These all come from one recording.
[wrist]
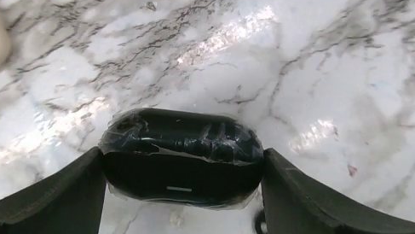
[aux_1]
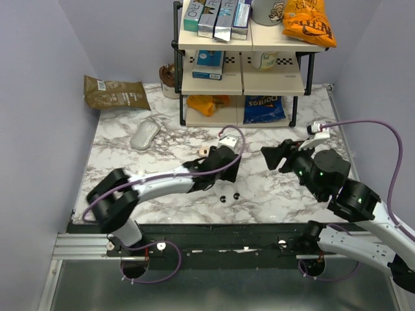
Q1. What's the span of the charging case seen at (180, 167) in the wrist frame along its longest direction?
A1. Approx. 0.064 metres.

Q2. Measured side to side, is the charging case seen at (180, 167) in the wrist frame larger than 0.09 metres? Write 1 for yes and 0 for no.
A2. 0

